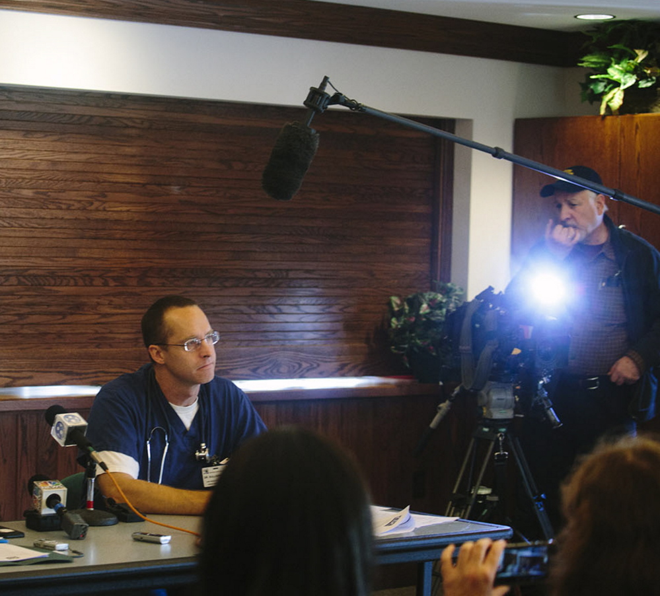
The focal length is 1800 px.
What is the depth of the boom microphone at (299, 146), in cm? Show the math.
Edge pixels: (327, 76), (271, 198)
Actual span parallel to the image plane ≈ 40.5 cm
Span in pixels = √((327 - 271)² + (198 - 76)²) = 134 px
Distance from the camera = focal length · actual span / span in pixels = 1800 · 40.5 / 134 = 544.0 cm
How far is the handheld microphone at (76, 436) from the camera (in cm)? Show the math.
Edge pixels: (48, 408), (107, 472)
Actual span parallel to the image plane ≈ 22.2 cm
Span in pixels = √((107 - 48)² + (472 - 408)²) = 87 px
Distance from the camera = focal length · actual span / span in pixels = 1800 · 22.2 / 87 = 459.3 cm
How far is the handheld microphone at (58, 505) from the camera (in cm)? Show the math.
Edge pixels: (38, 475), (38, 530)
Actual span parallel to the image plane ≈ 14.1 cm
Span in pixels = 530 - 475 = 55 px
Distance from the camera = focal length · actual span / span in pixels = 1800 · 14.1 / 55 = 461.5 cm
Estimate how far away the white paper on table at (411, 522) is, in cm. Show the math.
Edge pixels: (372, 518), (458, 518)
Actual span parallel to the image plane ≈ 22.7 cm
Span in pixels = 458 - 372 = 86 px
Distance from the camera = focal length · actual span / span in pixels = 1800 · 22.7 / 86 = 475.1 cm
